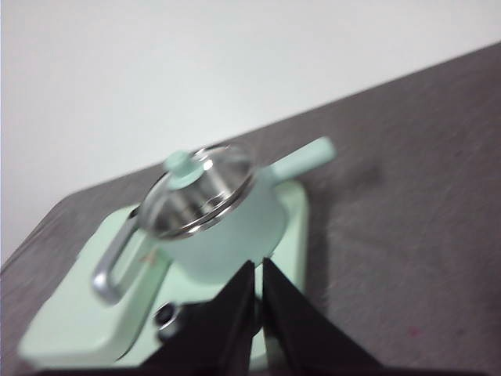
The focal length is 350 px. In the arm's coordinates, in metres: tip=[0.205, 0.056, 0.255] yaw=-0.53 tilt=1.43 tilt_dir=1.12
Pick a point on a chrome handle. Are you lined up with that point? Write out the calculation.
Chrome handle: at (105, 280)
Where the gripper would land if it went straight down: below the image
Offset right in the image: about -0.247 m
Offset up in the image: about 0.197 m
Image right, in the arm's axes = (cos(yaw), sin(yaw)) = (cos(-0.53), sin(-0.53)) = (0.863, -0.506)
Image up, in the arm's axes = (-sin(yaw), cos(yaw)) = (0.506, 0.863)
Move = offset right * image right + offset up * image up = -0.247 * (0.863, -0.506) + 0.197 * (0.506, 0.863) = (-0.113, 0.295) m
New position = tip + move = (0.205, 0.056) + (-0.113, 0.295) = (0.092, 0.351) m
Length of the move = sqrt((-0.113)^2 + 0.295^2) = 0.316 m
Lined up (within 0.02 m)? 0.316 >= 0.02, so no
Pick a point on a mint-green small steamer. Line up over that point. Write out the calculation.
Mint-green small steamer: at (227, 232)
Where the gripper would land if it went straight down: below the image
Offset right in the image: about -0.091 m
Offset up in the image: about 0.196 m
Image right, in the arm's axes = (cos(yaw), sin(yaw)) = (cos(-0.53), sin(-0.53)) = (0.863, -0.506)
Image up, in the arm's axes = (-sin(yaw), cos(yaw)) = (0.506, 0.863)
Move = offset right * image right + offset up * image up = -0.091 * (0.863, -0.506) + 0.196 * (0.506, 0.863) = (0.021, 0.215) m
New position = tip + move = (0.205, 0.056) + (0.021, 0.215) = (0.226, 0.271) m
Length of the move = sqrt(0.021^2 + 0.215^2) = 0.216 m
Lined up to begin with (within 0.02 m)? 0.216 >= 0.02, so no
